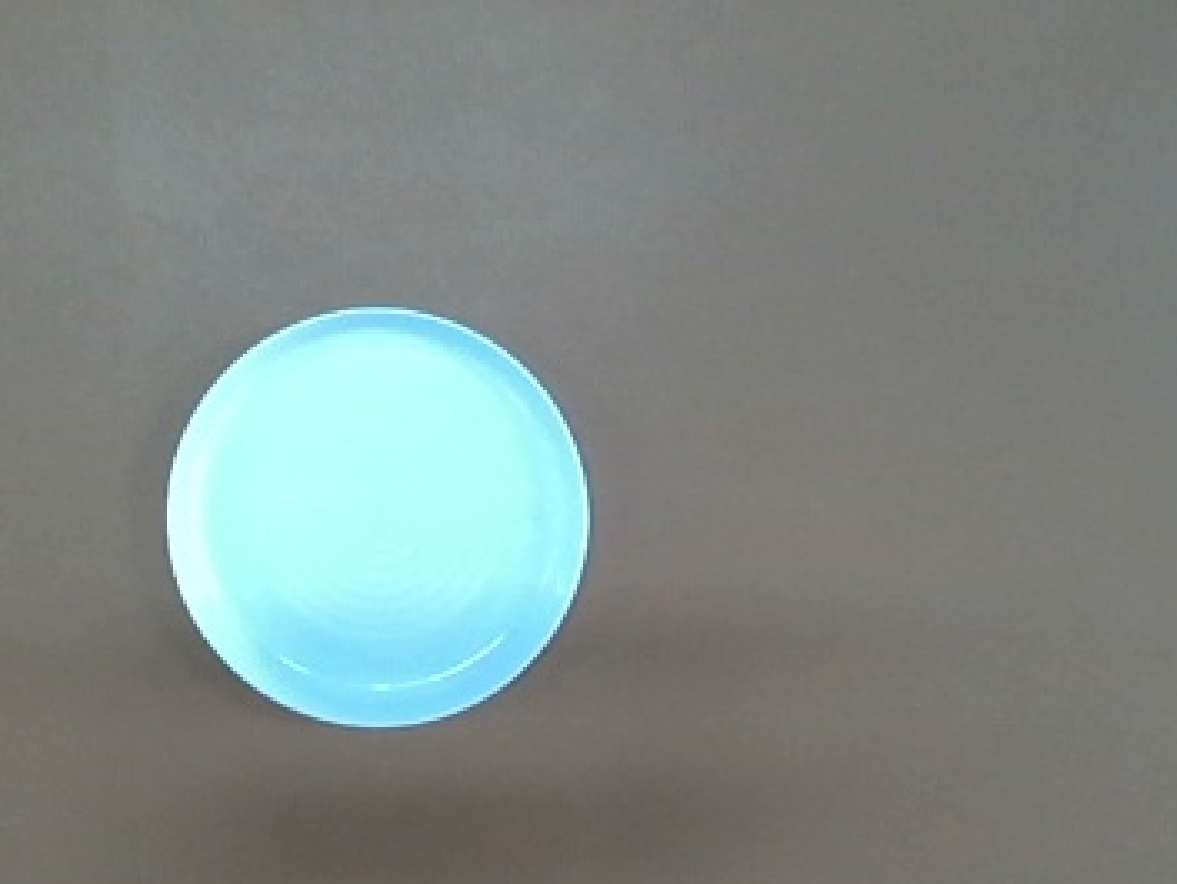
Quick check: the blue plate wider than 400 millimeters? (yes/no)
no
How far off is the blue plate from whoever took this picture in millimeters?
around 580 millimeters
